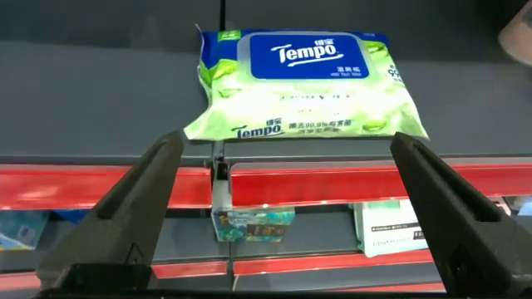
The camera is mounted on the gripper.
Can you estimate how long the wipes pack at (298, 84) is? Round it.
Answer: 17 centimetres
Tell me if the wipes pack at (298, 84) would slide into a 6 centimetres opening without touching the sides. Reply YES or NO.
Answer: NO
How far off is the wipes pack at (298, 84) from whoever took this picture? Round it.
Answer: 21 centimetres
